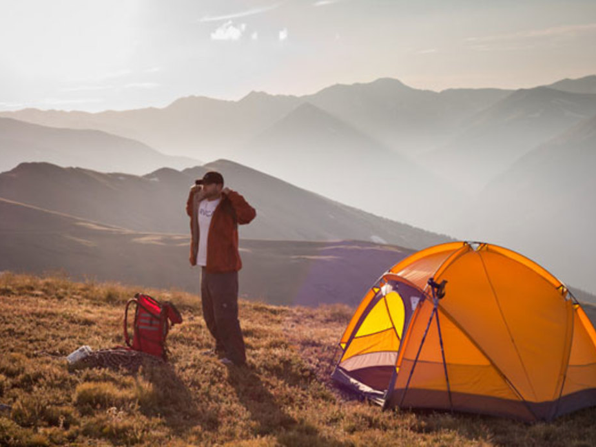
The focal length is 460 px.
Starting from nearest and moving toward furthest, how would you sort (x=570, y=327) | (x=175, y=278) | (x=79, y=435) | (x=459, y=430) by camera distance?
(x=79, y=435) < (x=459, y=430) < (x=570, y=327) < (x=175, y=278)

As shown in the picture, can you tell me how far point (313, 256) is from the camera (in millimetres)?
59950

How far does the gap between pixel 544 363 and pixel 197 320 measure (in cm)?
836

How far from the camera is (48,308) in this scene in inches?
438

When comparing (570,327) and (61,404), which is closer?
(61,404)

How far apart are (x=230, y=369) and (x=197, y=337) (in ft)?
7.05

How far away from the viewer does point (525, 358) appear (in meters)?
7.65

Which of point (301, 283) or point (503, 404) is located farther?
point (301, 283)

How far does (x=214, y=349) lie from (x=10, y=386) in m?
3.92

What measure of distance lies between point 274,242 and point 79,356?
202 ft

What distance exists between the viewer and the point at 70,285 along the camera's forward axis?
49.2ft

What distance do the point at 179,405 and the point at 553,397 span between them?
5.97 m

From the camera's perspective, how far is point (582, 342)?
8.14 metres

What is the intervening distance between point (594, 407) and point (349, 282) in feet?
141

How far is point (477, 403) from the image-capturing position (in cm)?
750

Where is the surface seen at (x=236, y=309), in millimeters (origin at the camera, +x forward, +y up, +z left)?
(8816, -1656, 1183)

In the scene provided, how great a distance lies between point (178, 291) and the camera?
1782cm

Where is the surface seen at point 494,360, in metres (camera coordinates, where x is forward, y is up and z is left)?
(7.63, -2.30, -3.30)

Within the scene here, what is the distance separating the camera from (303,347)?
10.9 metres

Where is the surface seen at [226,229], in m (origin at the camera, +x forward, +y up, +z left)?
(8.61, -0.12, 1.35)

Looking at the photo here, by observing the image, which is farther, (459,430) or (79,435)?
(459,430)

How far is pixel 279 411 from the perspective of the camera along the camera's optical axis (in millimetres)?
7049

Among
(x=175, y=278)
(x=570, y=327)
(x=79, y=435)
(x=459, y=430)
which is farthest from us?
(x=175, y=278)
